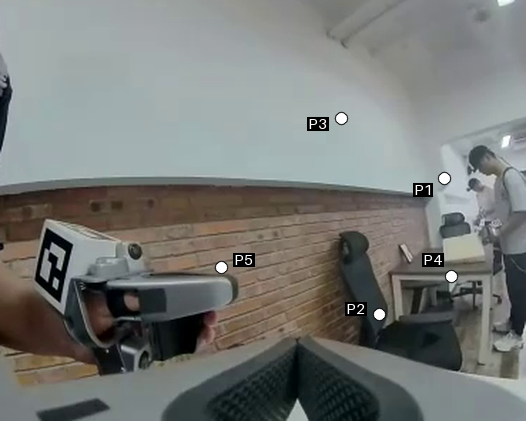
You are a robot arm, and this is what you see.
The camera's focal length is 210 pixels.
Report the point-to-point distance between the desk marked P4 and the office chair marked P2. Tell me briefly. Looks like 63.8cm.
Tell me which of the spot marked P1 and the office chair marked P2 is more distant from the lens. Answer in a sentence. My answer is the spot marked P1.
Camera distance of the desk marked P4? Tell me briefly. Depth: 111.8cm.
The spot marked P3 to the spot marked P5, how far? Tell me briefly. Roughly 119.1cm.
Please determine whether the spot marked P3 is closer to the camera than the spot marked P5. no
